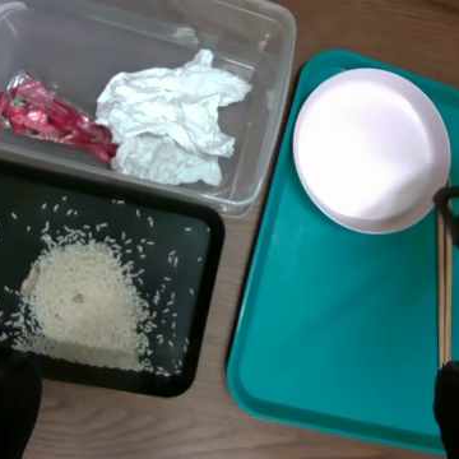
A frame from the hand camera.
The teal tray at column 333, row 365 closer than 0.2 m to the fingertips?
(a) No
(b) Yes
a
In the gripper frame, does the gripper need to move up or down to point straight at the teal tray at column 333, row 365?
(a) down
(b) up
a
